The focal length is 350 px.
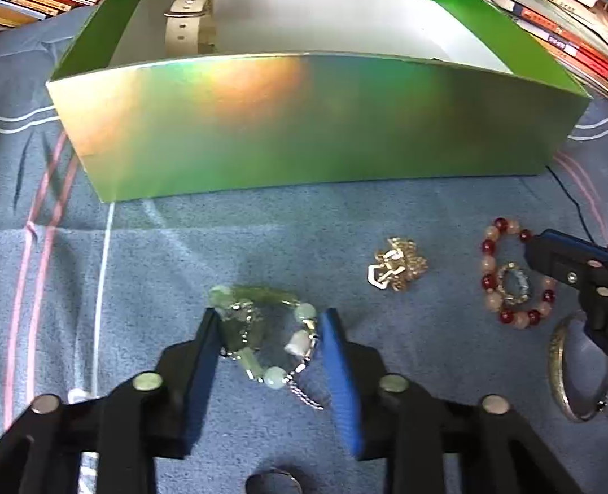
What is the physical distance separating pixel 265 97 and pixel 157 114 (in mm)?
40

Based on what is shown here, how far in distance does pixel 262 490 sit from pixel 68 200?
161mm

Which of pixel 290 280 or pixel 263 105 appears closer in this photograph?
pixel 263 105

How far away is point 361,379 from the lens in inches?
3.28

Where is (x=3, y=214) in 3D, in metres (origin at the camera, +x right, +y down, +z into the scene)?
(-0.164, -0.016, 0.137)

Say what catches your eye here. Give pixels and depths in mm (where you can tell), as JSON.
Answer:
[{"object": "plain ring", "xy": [275, 493]}, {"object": "green bead bracelet", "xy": [269, 328]}, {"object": "green box", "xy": [314, 125], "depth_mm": 134}]

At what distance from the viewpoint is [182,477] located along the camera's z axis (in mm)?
98

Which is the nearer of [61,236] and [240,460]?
[240,460]

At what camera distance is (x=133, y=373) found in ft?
0.38

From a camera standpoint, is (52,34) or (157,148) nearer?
(157,148)

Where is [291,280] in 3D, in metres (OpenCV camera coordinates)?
(-0.005, 0.014, 0.143)

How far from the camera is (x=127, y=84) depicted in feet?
0.32

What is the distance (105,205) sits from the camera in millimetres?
149

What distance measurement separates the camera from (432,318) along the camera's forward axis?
143mm

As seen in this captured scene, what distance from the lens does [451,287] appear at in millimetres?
152

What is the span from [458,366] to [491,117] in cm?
11.7

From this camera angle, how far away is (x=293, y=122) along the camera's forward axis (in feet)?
0.43

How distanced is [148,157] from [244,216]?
51mm
